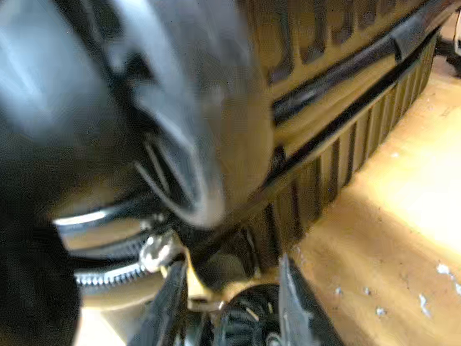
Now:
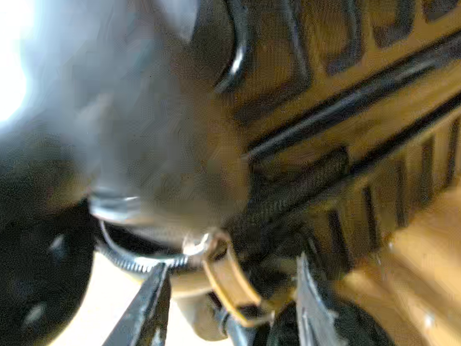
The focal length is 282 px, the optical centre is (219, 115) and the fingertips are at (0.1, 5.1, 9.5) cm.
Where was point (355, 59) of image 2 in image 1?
[288, 71]
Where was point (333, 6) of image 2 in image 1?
[275, 27]
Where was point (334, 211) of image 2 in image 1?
[269, 206]
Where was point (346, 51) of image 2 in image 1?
[282, 65]
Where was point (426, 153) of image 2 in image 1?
[334, 153]
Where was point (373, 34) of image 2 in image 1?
[300, 53]
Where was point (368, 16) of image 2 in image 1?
[296, 38]
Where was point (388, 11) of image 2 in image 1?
[309, 35]
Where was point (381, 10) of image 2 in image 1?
[305, 34]
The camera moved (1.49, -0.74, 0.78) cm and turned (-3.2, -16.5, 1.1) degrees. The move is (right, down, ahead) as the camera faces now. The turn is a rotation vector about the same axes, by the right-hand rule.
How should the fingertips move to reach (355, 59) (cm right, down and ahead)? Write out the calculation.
Match in image 1: (288, 71)
Lens distortion: small
With the camera's turn undone = (288, 71) rotated by (3.2, 16.5, -1.1) degrees = (384, 46)
Parallax in x = 384 − 355 = 29 px
Pixels from centre = 384 − 219 = 165 px
Depth = (focal length × move right − pixels from centre × move ahead) ÷ parallax = (282 × 1.49 − 165 × 0.78) ÷ 29 = (420.18 − 128.7) ÷ 29 = 291.48 ÷ 29 = 10.1 cm
Right of the camera = (x − centre x) × depth ÷ focal length = (355 − 219) × 10.1 ÷ 282 = 4.9 cm
Down from the camera = (y − centre y) × depth ÷ focal length = (59 − 115) × 10.1 ÷ 282 = -2.0 cm
Offset = (right, down, depth) − fingertips = (4.9, -2.0, 10.1) − (0.1, 5.1, 9.5) = (4.8, -7.1, 0.6) cm
Is that point where the fingertips would close? no
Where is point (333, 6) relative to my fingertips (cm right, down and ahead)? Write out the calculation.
Match in image 1: (275, 27)
Lens distortion: small
With the camera's turn undone = (275, 27) rotated by (3.2, 16.5, -1.1) degrees = (367, -3)
Parallax in x = 367 − 333 = 34 px
Pixels from centre = 367 − 219 = 148 px
Depth = (focal length × move right − pixels from centre × move ahead) ÷ parallax = (282 × 1.49 − 148 × 0.78) ÷ 34 = (420.18 − 115.44) ÷ 34 = 304.74 ÷ 34 = 9.0 cm
Right of the camera ≈ 3.6 cm
Down from the camera ≈ -3.2 cm
Offset = (right, down, depth) − fingertips = (3.6, -3.2, 9.0) − (0.1, 5.1, 9.5) = (3.5, -8.3, -0.5) cm
Is that point where the fingertips would close? no
